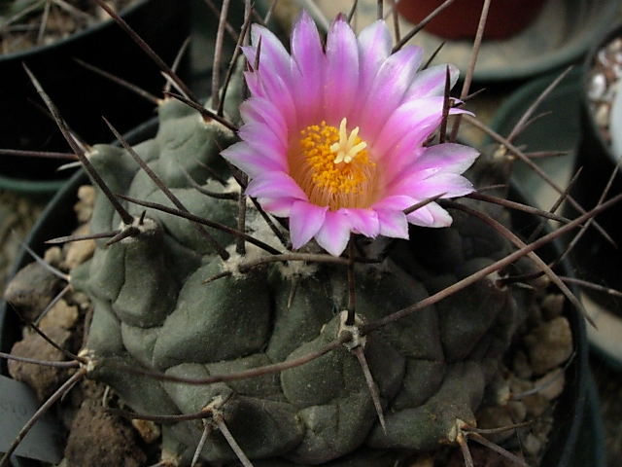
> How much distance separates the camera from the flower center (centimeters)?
That's 15.8 centimetres.
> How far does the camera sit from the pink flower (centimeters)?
That's 15.1 centimetres.
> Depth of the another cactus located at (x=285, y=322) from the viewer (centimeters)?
16.0 centimetres.
